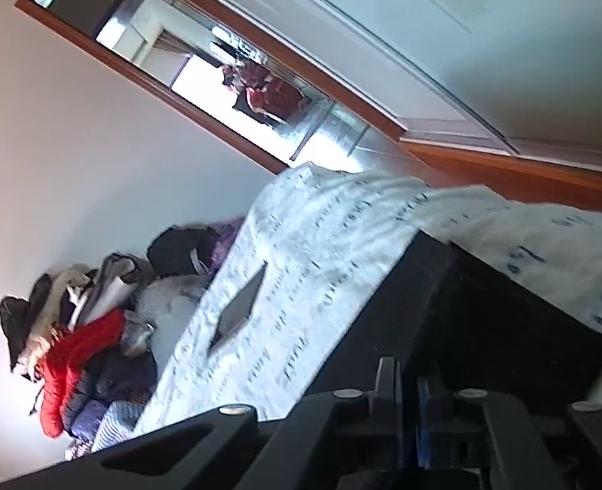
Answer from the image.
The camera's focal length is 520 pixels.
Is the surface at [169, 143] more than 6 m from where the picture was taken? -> Nope
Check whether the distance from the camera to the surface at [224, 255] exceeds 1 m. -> Yep
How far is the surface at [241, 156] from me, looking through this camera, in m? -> Somewhere near 2.73 m.
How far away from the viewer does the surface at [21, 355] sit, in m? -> It's roughly 2.29 m from the lens.
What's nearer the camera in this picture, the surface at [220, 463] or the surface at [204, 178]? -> The surface at [220, 463], by the look of it.
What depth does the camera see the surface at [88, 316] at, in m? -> Close to 2.29 m.
